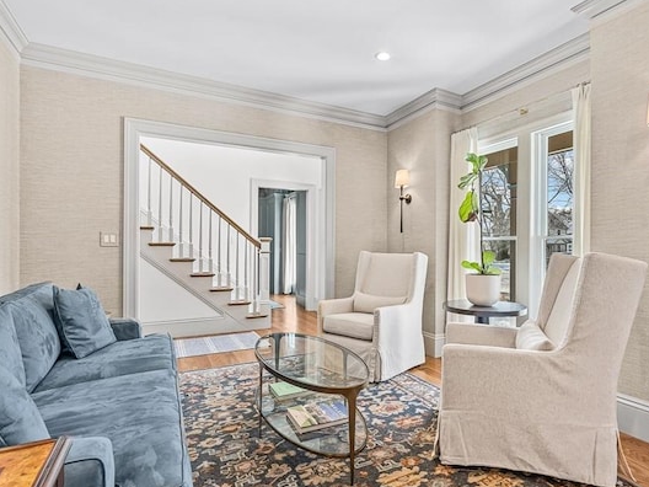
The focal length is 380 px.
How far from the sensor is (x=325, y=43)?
10.2 ft

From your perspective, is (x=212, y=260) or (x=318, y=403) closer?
(x=318, y=403)

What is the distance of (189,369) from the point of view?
346 centimetres

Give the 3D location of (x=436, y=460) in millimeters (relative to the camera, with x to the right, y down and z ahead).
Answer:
(581, 1116, 1913)

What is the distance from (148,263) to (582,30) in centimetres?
522

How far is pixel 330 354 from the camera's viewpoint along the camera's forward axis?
2.38 meters

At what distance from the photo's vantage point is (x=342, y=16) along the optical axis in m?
2.72

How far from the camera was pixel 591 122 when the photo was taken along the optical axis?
8.09 ft

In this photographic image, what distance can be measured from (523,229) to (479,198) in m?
0.59

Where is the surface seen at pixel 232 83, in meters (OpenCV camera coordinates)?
(-0.92, -1.63, 3.94)

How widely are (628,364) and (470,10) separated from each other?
2537 millimetres

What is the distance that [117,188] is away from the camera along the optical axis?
368cm

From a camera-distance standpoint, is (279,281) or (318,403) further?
(279,281)

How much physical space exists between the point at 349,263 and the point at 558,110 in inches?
104

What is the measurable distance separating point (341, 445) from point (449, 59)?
311 cm

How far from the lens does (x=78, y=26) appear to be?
3.05m

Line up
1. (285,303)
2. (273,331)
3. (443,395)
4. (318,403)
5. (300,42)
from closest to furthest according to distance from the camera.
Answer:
1. (443,395)
2. (318,403)
3. (300,42)
4. (273,331)
5. (285,303)

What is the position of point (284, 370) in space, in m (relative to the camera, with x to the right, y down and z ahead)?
(-0.21, 0.68, 2.05)

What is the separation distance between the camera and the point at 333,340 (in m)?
3.35

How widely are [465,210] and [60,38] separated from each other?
11.8 ft

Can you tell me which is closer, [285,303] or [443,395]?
[443,395]

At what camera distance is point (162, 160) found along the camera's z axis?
5760mm

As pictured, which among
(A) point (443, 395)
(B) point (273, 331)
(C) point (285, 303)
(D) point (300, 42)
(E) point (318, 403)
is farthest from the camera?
(C) point (285, 303)
